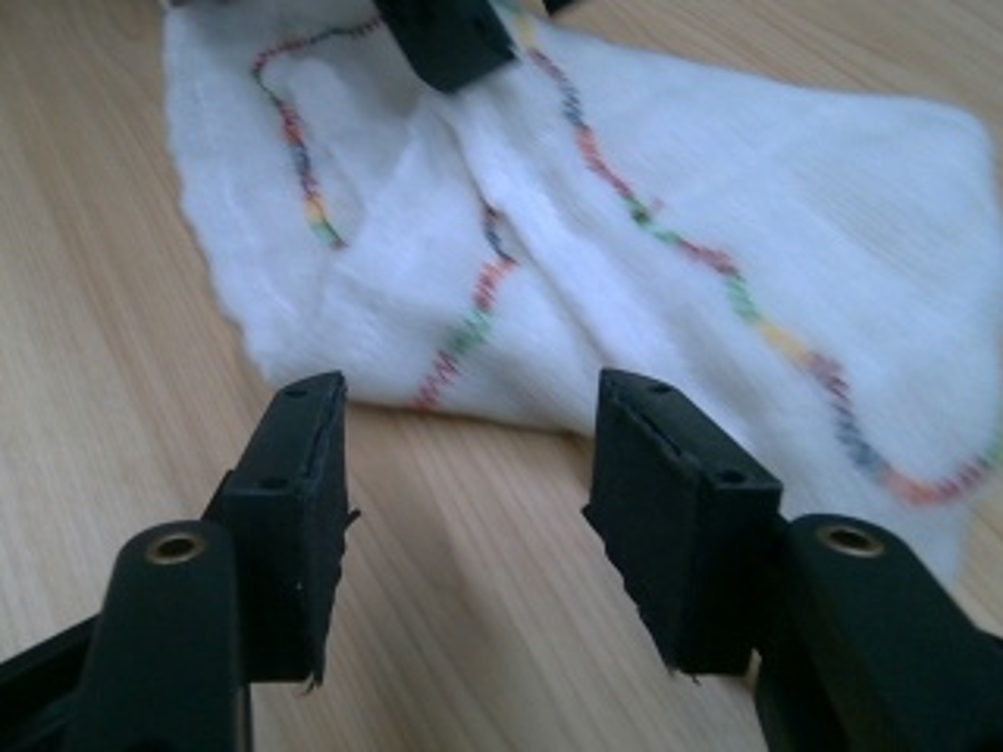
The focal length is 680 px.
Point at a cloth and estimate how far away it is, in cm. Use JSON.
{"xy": [709, 227], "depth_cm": 13.9}
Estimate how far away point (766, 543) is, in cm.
6.8
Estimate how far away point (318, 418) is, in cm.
8.5
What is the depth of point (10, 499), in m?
0.13
